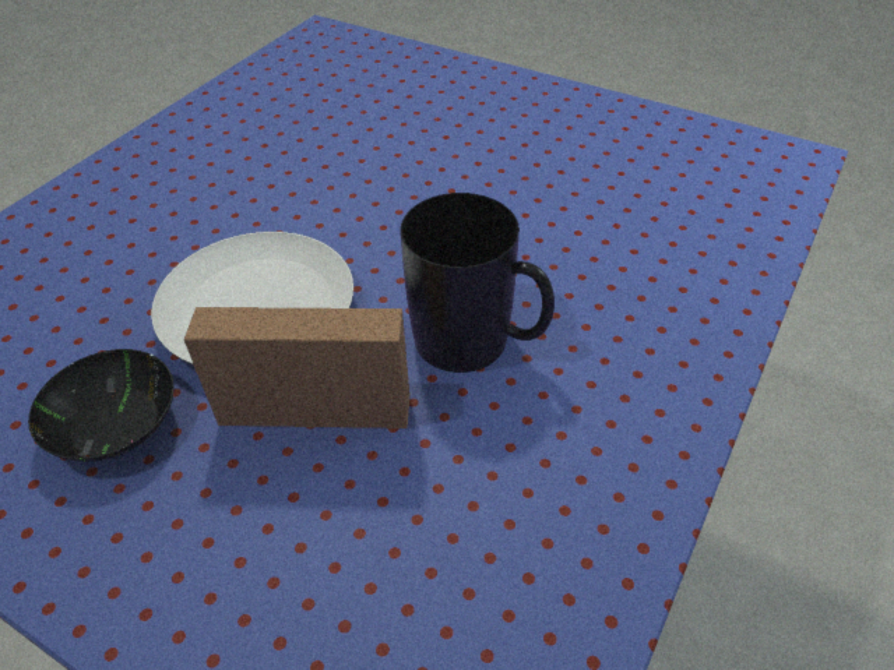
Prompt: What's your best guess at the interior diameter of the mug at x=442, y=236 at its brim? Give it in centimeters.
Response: 9 cm

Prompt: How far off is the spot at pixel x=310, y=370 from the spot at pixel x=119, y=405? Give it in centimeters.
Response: 18 cm

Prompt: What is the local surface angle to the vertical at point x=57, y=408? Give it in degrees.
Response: 40°

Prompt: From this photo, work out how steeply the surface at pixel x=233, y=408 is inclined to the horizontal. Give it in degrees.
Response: 90°

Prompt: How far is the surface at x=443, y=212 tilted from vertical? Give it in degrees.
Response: 0°

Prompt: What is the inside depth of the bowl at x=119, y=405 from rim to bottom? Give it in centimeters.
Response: 3 cm

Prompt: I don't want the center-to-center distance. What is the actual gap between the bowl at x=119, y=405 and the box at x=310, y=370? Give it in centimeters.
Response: 3 cm

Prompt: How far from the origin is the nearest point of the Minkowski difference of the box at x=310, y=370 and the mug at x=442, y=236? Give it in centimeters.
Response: 3 cm

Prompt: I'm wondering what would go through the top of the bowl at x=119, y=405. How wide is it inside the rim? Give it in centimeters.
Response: 10 cm

